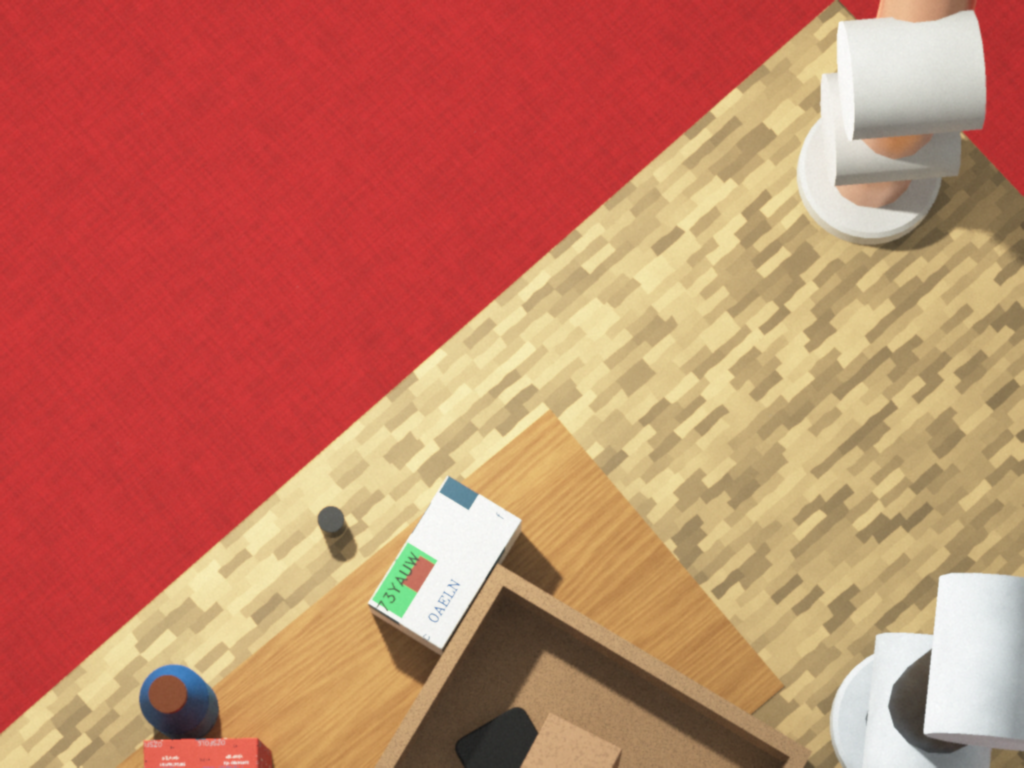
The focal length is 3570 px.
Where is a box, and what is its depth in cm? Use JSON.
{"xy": [445, 565], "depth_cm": 294.2}
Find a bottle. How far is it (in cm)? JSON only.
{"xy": [178, 702], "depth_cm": 283.1}
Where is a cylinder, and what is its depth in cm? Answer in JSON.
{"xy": [331, 521], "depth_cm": 298.3}
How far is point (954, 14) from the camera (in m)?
2.72
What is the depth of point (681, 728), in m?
2.99
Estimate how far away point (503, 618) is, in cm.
300.3
